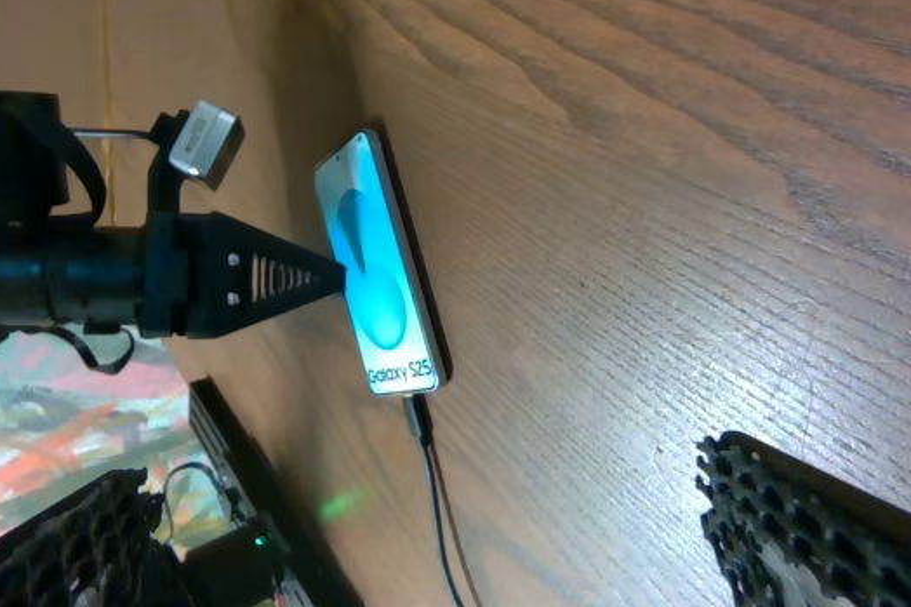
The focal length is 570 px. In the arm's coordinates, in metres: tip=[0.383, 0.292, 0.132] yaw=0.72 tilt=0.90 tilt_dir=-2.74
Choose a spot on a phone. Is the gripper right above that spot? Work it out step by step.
Phone: pixel (388, 312)
Spot straight below the gripper: (735, 351)
Gap right in the image ≈ -0.173 m
Gap up in the image ≈ -0.016 m (measured parallel to the ground, though from here the point appears above the landing spot)
Image right, in the arm's axes = (cos(yaw), sin(yaw)) = (cos(0.72), sin(0.72)) = (0.752, 0.659)
Image up, in the arm's axes = (-sin(yaw), cos(yaw)) = (-0.659, 0.752)
Move = gap right × image right + gap up × image up = -0.173 × (0.752, 0.659) + (-0.016) × (-0.659, 0.752) = (-0.120, -0.126) m
Goal = tip + move = (0.383, 0.292) + (-0.120, -0.126) = (0.263, 0.166) m
Length of the move = √((-0.120)² + (-0.126)²) = 0.174 m
Lined up (within 0.02 m)? 0.174 ≥ 0.02, so no
